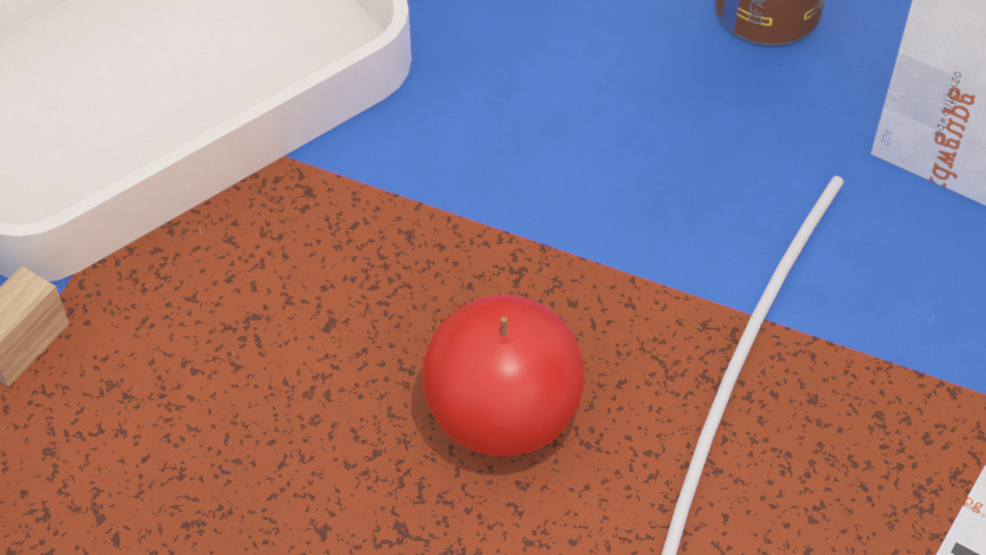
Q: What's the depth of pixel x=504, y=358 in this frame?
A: I'd say 26.9 inches.
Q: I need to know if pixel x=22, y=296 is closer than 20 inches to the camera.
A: No.
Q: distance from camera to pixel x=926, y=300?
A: Approximately 30.4 inches.
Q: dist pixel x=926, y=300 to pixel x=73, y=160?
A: I get 15.5 inches.
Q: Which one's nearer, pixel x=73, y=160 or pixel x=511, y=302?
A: Pixel x=511, y=302 is closest.
